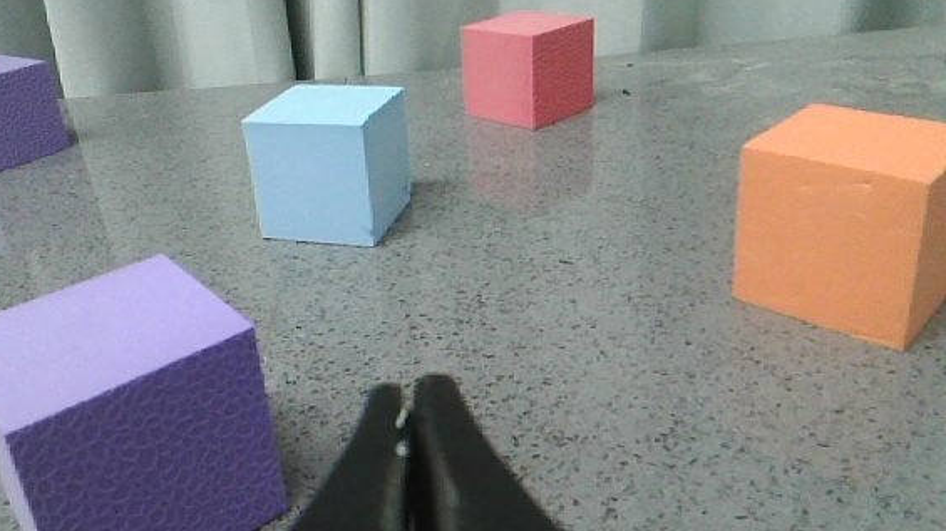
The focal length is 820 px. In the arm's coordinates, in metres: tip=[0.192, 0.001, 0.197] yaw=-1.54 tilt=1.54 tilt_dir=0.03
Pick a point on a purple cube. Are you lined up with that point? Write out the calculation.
Purple cube: at (118, 386)
Spot straight below the gripper: below the picture
Error right in the picture ≈ -0.073 m
Error up in the picture ≈ 0.065 m
Picture right, in the arm's axes = (cos(yaw), sin(yaw)) = (cos(-1.54), sin(-1.54)) = (0.031, -1.000)
Picture up, in the arm's axes = (-sin(yaw), cos(yaw)) = (1.000, 0.031)
Move = error right × picture right + error up × picture up = -0.073 × (0.031, -1.000) + 0.065 × (1.000, 0.031) = (0.063, 0.075) m
Goal = tip + move = (0.192, 0.001) + (0.063, 0.075) = (0.255, 0.076) m
Length of the move = √(0.063² + 0.075²) = 0.098 m
Lined up (within 0.02 m)? 0.098 ≥ 0.02, so no
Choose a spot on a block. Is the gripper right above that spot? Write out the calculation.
Block: at (839, 248)
Spot straight below the gripper: below the picture
Error right in the picture ≈ 0.136 m
Error up in the picture ≈ 0.159 m
Picture right, in the arm's axes = (cos(yaw), sin(yaw)) = (cos(-1.54), sin(-1.54)) = (0.031, -1.000)
Picture up, in the arm's axes = (-sin(yaw), cos(yaw)) = (1.000, 0.031)
Move = error right × picture right + error up × picture up = 0.136 × (0.031, -1.000) + 0.159 × (1.000, 0.031) = (0.163, -0.131) m
Goal = tip + move = (0.192, 0.001) + (0.163, -0.131) = (0.355, -0.130) m
Length of the move = √(0.163² + (-0.131)²) = 0.209 m
Lined up (within 0.02 m)? 0.209 ≥ 0.02, so no
